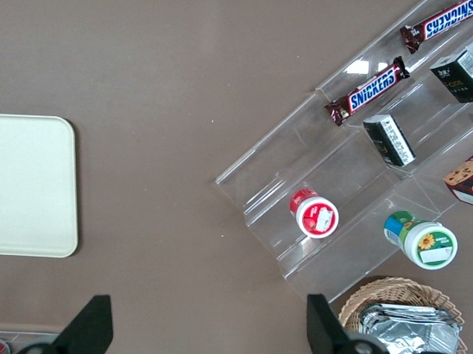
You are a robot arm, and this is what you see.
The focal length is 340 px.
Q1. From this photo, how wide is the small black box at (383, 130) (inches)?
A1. Around 1.5 in

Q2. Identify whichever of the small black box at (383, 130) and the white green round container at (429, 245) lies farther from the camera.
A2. The small black box

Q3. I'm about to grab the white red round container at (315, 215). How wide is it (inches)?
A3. Around 1.8 in

